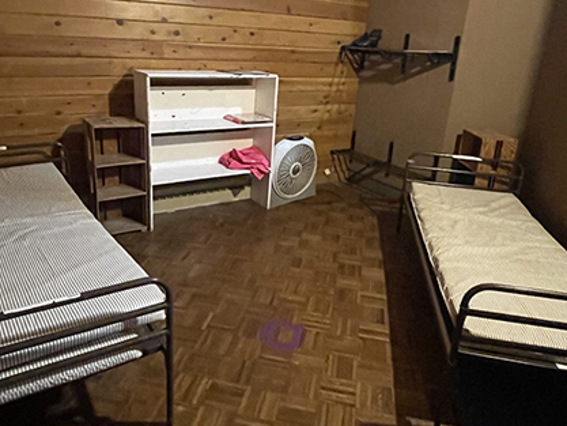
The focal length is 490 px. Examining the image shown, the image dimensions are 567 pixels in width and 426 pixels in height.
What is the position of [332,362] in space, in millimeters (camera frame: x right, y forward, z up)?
(223, 2244, -684)

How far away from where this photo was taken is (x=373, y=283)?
299 cm

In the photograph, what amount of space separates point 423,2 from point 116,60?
2.42 m

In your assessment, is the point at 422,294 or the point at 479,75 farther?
the point at 479,75

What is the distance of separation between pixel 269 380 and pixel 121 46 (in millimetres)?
2456

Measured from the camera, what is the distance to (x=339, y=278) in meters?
3.02

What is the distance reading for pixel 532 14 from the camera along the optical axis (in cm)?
362

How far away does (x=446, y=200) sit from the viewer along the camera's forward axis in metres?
3.31

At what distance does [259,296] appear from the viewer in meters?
2.74

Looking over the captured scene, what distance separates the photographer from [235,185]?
13.7 ft

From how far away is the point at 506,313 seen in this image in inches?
72.2

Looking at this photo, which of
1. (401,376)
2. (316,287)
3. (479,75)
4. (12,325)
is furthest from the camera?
(479,75)

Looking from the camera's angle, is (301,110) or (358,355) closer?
(358,355)

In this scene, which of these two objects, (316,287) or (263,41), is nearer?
(316,287)

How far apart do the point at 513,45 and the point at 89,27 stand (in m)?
2.98

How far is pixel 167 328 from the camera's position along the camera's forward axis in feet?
5.39

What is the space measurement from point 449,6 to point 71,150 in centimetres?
295

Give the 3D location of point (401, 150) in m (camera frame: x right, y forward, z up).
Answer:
(1.04, 4.38, 0.55)

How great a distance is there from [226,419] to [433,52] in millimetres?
3158

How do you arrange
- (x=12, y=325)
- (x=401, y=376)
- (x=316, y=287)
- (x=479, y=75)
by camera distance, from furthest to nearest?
(x=479, y=75) → (x=316, y=287) → (x=401, y=376) → (x=12, y=325)

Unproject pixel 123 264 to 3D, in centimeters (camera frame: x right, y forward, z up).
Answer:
(-63, 191, -20)

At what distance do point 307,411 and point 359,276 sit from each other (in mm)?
1245

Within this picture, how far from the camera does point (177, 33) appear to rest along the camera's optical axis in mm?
3540
